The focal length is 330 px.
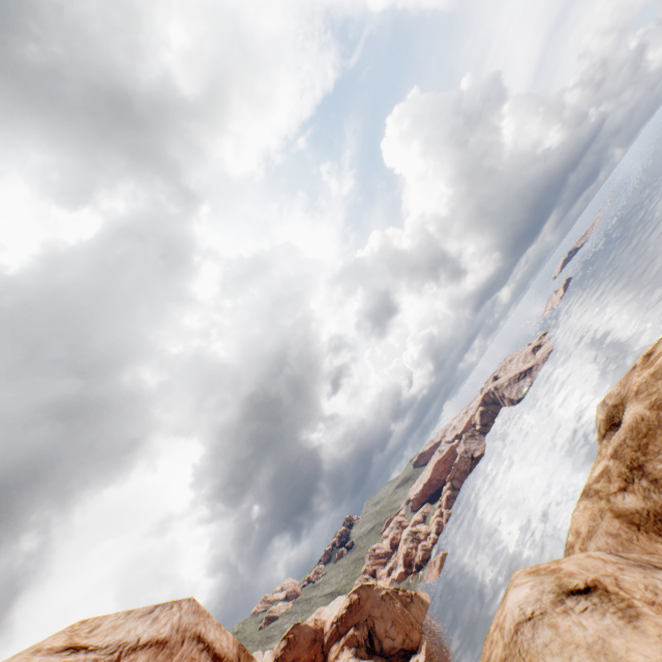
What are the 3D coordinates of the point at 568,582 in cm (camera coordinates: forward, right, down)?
(271, 194, 206)

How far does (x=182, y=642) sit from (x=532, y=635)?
313 centimetres

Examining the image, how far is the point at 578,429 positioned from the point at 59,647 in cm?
9552

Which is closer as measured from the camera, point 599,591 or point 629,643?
point 629,643

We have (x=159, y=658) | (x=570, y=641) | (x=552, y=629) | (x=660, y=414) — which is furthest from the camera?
(x=660, y=414)

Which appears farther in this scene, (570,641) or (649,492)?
(649,492)

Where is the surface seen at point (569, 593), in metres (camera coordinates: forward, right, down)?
(2.60, 1.87, 2.06)

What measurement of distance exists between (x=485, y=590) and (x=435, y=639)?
20.7 m

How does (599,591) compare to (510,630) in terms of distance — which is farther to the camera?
(510,630)

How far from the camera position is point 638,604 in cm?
223

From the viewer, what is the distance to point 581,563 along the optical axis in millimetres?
2836

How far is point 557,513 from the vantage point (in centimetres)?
6322

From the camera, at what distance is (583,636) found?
2195 mm

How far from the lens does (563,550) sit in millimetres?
54844

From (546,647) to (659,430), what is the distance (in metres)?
2.92

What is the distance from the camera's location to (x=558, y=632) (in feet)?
7.65

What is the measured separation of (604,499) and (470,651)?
85.4 m

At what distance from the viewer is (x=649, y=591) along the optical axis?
231 cm

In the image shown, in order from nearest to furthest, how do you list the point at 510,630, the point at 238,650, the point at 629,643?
1. the point at 629,643
2. the point at 510,630
3. the point at 238,650

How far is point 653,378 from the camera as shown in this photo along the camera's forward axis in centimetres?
427

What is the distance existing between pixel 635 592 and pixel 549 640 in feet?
2.29

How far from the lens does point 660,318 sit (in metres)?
71.9

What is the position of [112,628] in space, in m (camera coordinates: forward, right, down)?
(3.33, -2.20, 3.00)
